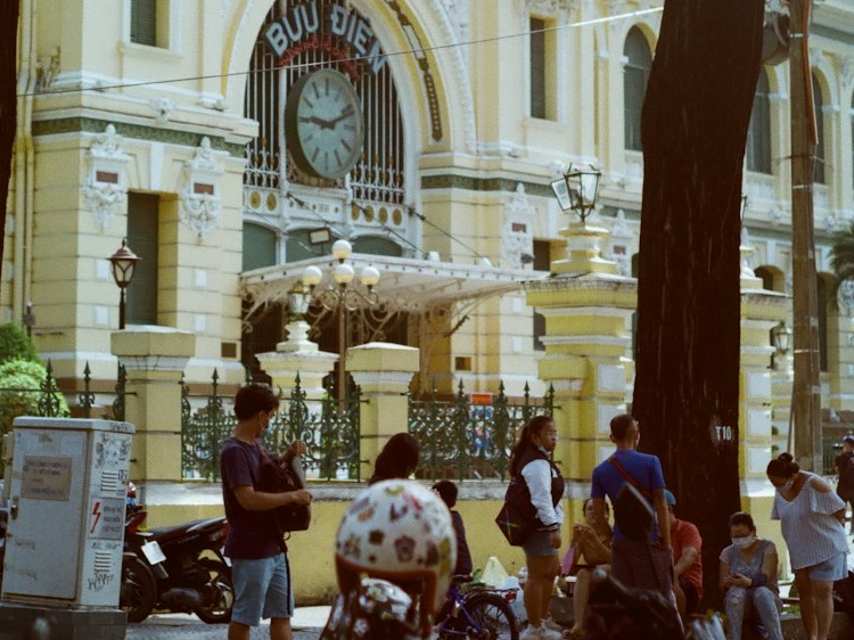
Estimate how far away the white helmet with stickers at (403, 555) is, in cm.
498.4
